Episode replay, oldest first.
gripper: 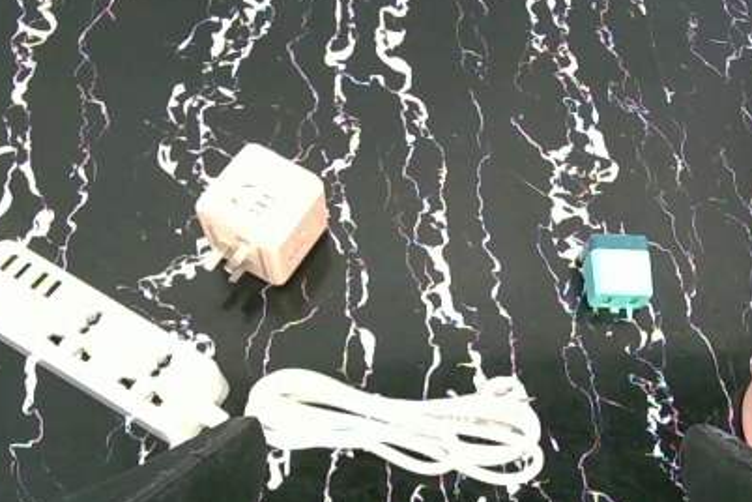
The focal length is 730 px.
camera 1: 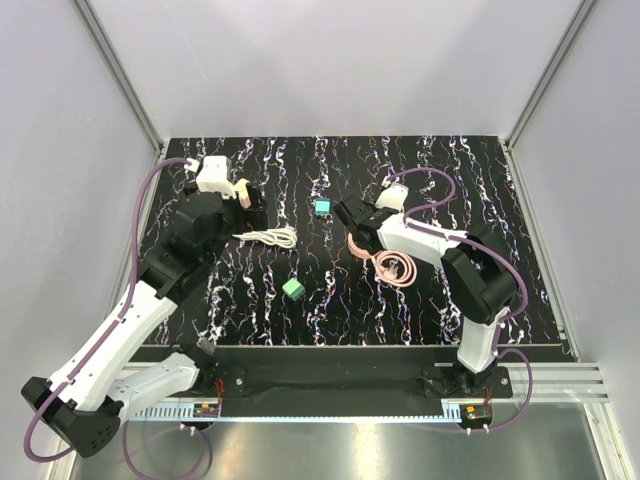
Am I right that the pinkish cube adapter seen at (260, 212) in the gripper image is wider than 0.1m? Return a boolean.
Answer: false
